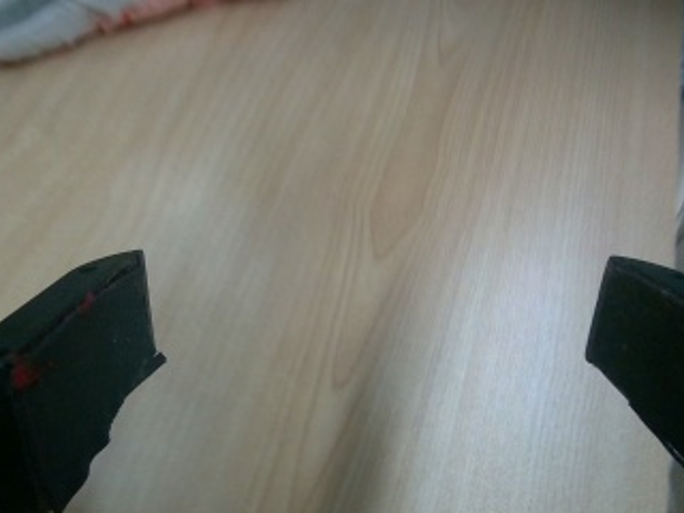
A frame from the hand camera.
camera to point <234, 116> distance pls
9.4 inches.

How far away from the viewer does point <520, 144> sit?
9.3 inches.

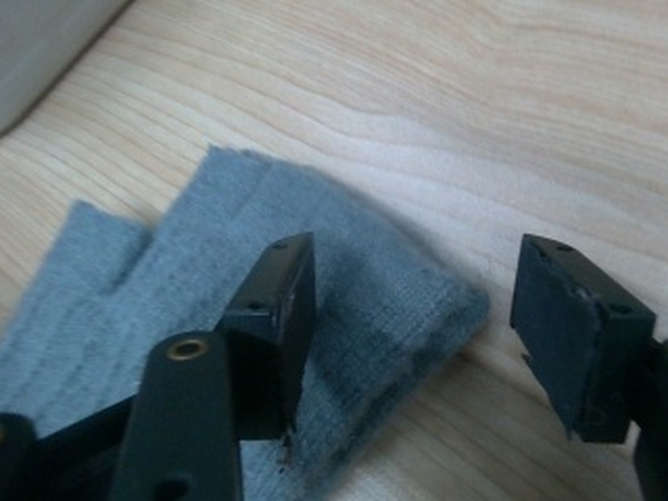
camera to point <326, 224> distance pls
4.2 inches.

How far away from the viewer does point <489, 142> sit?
5.2 inches.

